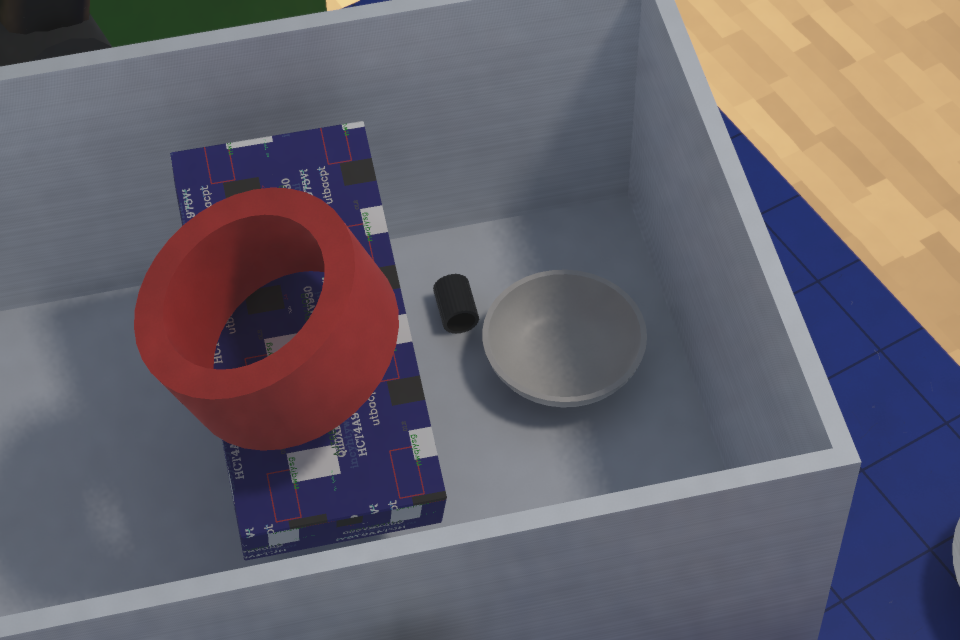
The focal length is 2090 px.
[request] Out of the spot at x=705, y=54 and the cap at x=456, y=303, which one is the farther away?
[reply] I think the spot at x=705, y=54.
[request] More than 0.39 meters between the camera and the spot at x=347, y=341?
[reply] yes
[request] Compute the depth of the bowl at x=564, y=337 in camera coordinates. Answer in m.
[reply] The depth is 1.08 meters.
[request] Less than 0.4 meters between the lens and the spot at x=238, y=278?
[reply] no
[request] What's the distance to the spot at x=27, y=568 from the camera position? Answer in m.
[reply] 1.00 meters from the camera.
[request] How far is the spot at x=141, y=226 from me, looking through this camera? Answer in m.
[reply] Its depth is about 1.07 meters.
[request] How far is the bowl at x=564, y=337 to the cap at x=456, y=303? Answer in m.
[reply] ~0.06 meters
